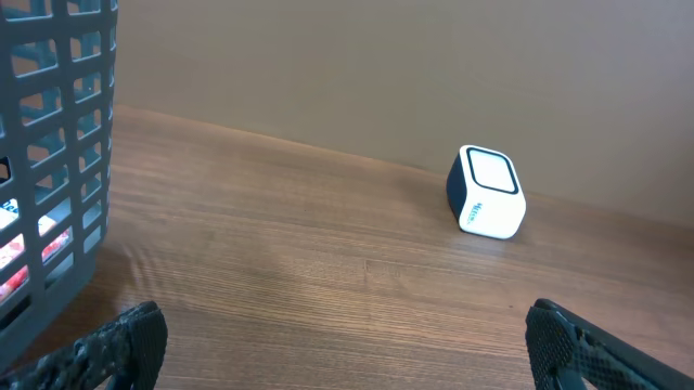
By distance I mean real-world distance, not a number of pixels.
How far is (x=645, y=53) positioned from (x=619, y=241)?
0.303 meters

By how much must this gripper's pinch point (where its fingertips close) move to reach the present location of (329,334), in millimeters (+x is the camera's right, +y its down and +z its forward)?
(-15, 84, 203)

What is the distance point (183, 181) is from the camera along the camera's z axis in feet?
1.428

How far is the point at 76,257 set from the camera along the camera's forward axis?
9.68 inches

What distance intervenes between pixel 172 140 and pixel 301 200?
22.4 cm

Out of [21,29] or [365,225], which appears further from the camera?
[365,225]

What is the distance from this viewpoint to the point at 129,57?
1.786 ft

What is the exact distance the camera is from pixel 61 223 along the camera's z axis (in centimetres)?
21.5

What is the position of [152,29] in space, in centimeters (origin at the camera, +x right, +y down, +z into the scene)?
(-29.4, -25.0, 52.4)

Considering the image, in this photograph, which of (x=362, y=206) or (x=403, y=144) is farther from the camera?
(x=403, y=144)

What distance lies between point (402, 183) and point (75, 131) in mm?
450

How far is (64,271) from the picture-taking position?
23.6cm

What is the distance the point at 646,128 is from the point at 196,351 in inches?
30.15

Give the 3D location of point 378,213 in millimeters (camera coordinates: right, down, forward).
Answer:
(42, 25, 480)

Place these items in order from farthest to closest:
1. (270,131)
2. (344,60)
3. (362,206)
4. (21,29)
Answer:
(270,131) → (344,60) → (362,206) → (21,29)

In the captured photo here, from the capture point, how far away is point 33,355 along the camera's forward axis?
22.8 centimetres

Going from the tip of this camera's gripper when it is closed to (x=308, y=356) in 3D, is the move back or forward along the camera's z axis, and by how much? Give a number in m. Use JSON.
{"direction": "forward", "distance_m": 0.180}

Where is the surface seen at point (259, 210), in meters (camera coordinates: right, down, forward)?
(-0.106, 0.018, 0.423)

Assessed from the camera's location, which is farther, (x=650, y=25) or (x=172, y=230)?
(x=650, y=25)

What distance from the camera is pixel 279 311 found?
305 millimetres

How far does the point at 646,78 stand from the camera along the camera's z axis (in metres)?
0.567

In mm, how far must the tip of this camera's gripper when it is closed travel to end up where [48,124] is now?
184

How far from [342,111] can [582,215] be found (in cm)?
48.2

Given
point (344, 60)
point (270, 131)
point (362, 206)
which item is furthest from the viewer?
point (270, 131)

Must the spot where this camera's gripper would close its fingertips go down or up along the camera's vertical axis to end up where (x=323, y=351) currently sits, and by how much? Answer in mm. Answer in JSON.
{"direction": "down", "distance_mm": 92}

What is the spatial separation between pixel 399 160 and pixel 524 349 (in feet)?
1.250

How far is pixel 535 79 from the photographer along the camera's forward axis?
0.566 metres
